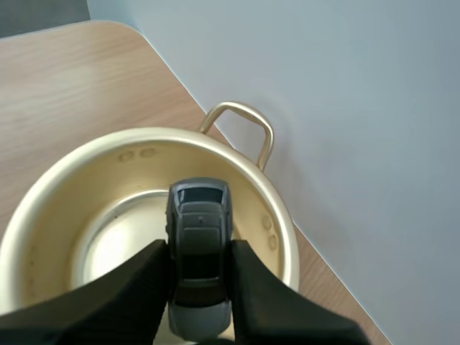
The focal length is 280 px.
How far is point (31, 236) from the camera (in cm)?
14.7
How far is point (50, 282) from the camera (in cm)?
16.9
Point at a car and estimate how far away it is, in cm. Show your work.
Pixel: (200, 248)
Endpoints: (171, 260), (225, 258)
Size in the image = √((225 − 171)² + (260 − 258)²) = 54 px
True size ≈ 2.2 cm
Depth = focal length × true size ÷ size in the image = 280 × 2.2 ÷ 54 = 11.4 cm
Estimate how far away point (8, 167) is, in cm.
22.2
